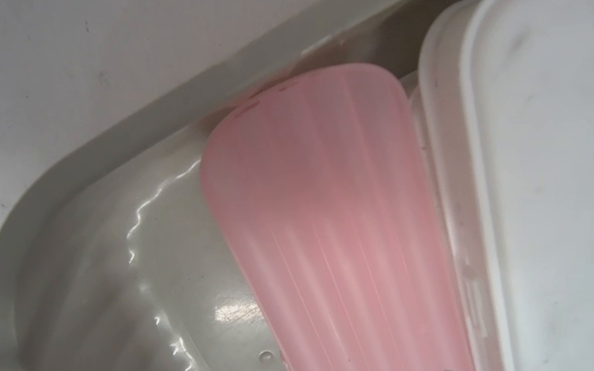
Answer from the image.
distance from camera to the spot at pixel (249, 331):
0.179 meters
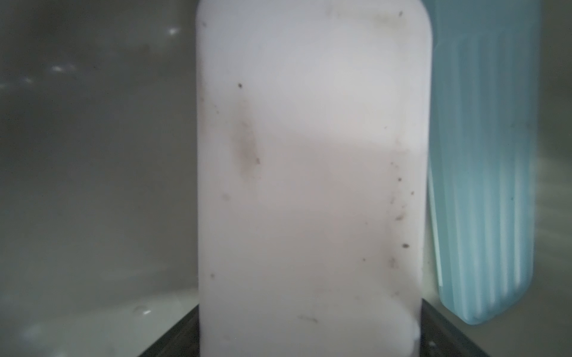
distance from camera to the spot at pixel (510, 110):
0.128 meters
